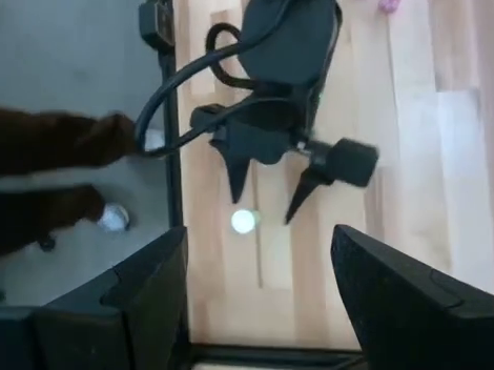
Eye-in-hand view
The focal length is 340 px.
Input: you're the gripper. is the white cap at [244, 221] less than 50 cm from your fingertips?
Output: Yes.
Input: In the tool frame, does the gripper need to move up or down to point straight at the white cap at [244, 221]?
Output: Down.
